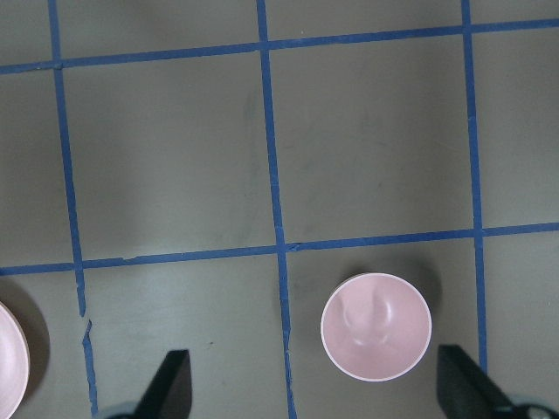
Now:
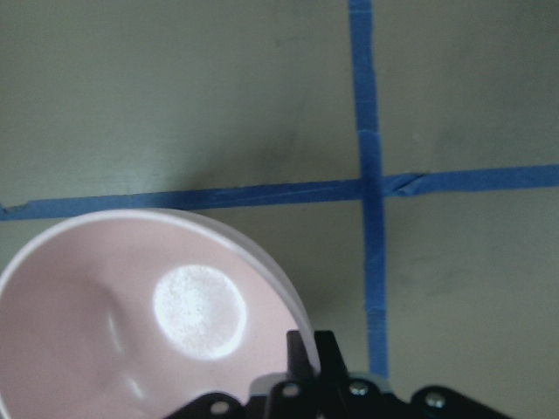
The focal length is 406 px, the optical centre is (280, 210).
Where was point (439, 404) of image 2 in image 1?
on the gripper
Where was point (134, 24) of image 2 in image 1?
[187, 185]
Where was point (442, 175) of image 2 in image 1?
[308, 243]
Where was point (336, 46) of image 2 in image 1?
[266, 195]
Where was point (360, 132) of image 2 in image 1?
[276, 227]
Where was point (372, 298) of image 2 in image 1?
[284, 295]
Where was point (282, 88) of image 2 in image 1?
[245, 210]
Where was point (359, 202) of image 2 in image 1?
[276, 254]
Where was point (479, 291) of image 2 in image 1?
[326, 289]
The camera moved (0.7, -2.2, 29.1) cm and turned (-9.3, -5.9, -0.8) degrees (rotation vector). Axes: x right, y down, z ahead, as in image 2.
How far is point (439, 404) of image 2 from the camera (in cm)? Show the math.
Match in image 1: it moves with the camera, so can't triangulate
Depth by eye ≈ 10.3 cm
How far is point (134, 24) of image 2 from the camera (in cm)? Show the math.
Match in image 1: (187, 185)
Lens distortion: small
Without the rotation = (187, 185) rotated by (9.3, 5.9, 0.8) degrees = (229, 118)
Shift in x = 229 − 134 = 95 px
Pixels from centre = 229 − 280 = -51 px
Depth = (focal length × move right − pixels from centre × move ahead) ÷ shift = (406 × 0.7 − (-51) × 29.1) ÷ 95 = (284.2 − (-1484.1)) ÷ 95 = 1768.3 ÷ 95 = 18.6 cm
